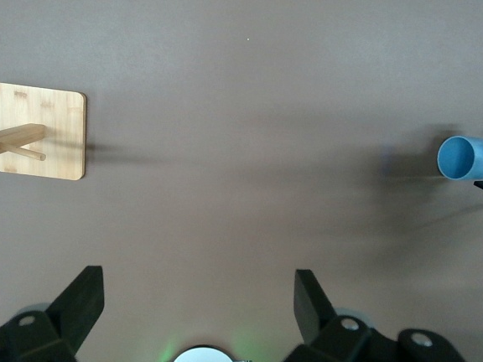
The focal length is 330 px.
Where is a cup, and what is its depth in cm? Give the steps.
Location: (462, 152)
Edge pixels: (461, 136), (461, 179)
Apparent span = 179 - 136 = 43 px
Real span ≈ 7.4 cm
Depth = focal length * real span / apparent span = 330 * 7.4 / 43 = 56.8 cm
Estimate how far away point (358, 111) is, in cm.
58.4
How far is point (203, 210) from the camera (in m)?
0.627
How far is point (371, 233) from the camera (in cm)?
64.3
